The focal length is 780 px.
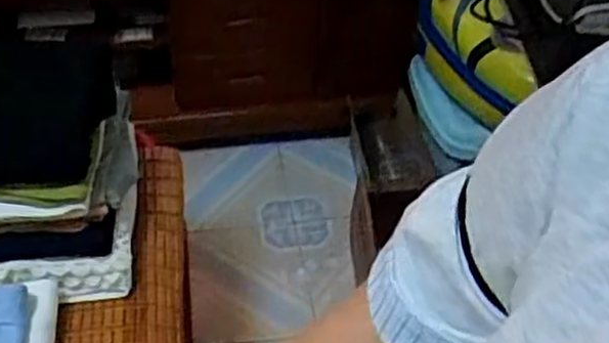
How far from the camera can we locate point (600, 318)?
23.1 cm

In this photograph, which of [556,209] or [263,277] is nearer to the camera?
[556,209]

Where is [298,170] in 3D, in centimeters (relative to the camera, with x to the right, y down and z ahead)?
(-1.8, -0.3, 194.8)

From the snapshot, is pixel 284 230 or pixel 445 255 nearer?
pixel 445 255

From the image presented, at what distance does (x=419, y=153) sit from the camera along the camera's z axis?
6.255 ft

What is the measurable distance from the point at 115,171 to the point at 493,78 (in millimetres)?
761

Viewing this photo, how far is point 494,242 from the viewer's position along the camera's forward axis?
0.952 ft

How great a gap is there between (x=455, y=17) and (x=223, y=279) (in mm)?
721

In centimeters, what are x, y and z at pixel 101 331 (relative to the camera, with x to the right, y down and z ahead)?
(-26.4, 20.7, 100.3)

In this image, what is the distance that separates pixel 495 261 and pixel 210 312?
1.356 metres

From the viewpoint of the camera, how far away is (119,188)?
1059 mm

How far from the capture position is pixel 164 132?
1.896 metres

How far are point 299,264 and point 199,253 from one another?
226mm

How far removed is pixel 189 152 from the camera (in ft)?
6.356

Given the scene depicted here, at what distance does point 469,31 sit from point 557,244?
1.248 meters

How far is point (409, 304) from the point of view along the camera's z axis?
0.329m

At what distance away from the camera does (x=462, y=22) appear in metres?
1.449

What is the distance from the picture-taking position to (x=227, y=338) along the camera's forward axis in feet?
5.132

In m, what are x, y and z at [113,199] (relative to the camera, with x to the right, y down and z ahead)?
(-0.258, 0.037, 1.031)

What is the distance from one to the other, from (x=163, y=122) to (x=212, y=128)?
0.129 meters

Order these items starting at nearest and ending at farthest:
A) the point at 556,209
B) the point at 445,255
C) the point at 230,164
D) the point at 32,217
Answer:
the point at 556,209 → the point at 445,255 → the point at 32,217 → the point at 230,164

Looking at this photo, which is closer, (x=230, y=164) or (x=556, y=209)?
(x=556, y=209)

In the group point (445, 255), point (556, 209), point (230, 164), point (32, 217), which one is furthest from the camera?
point (230, 164)
